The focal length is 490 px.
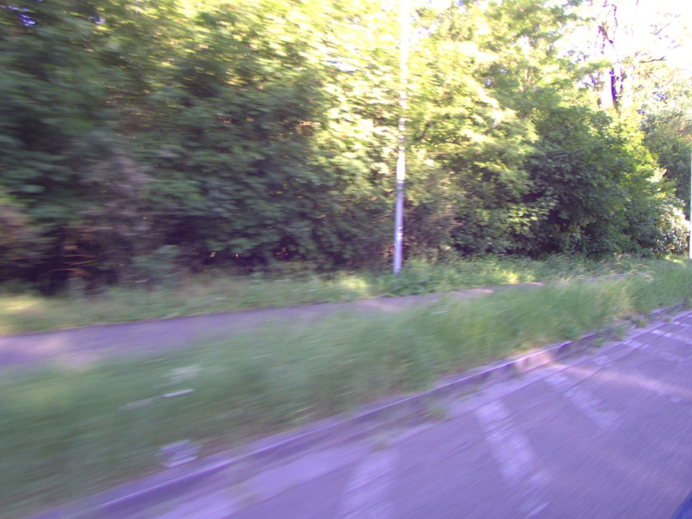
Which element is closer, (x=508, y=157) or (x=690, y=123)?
(x=508, y=157)

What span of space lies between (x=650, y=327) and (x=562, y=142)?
35.0ft

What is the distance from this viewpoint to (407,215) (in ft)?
47.4

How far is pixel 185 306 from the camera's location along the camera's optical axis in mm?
7786

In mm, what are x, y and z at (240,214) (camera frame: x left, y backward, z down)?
(2051, -9430, -853)

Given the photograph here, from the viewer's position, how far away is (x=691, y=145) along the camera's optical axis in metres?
42.7

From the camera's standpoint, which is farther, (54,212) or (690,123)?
(690,123)

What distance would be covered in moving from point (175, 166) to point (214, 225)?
54.0 inches

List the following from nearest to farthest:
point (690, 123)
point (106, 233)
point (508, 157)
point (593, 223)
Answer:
point (106, 233)
point (508, 157)
point (593, 223)
point (690, 123)

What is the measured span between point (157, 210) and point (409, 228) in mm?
10122

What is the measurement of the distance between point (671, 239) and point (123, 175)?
109 ft

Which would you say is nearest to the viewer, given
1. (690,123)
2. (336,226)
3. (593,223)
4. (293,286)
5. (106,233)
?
(106,233)

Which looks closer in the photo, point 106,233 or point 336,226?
point 106,233

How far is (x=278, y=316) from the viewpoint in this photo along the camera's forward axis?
7.92 meters

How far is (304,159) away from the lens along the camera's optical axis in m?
10.1

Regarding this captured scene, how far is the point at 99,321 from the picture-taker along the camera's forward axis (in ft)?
22.4

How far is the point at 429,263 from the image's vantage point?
1545 cm

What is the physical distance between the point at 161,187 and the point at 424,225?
8.80 meters

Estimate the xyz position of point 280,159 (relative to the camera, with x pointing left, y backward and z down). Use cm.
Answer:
(125, -924, -183)

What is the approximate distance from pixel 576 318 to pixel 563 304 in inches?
10.5

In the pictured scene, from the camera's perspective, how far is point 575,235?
22275mm

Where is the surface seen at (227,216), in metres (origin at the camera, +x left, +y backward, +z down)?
(2.34, -9.58, -0.81)

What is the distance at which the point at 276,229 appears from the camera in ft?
34.1
